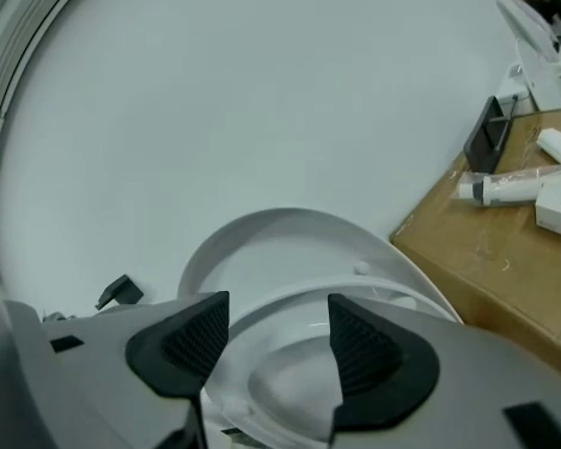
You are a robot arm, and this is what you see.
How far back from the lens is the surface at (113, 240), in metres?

0.474m

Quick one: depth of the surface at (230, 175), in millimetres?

434mm

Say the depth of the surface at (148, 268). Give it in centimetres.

49.9cm

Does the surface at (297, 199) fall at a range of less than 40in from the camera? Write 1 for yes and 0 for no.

1

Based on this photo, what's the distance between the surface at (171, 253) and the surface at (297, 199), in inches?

15.6in

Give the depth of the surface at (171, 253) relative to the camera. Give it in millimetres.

486mm

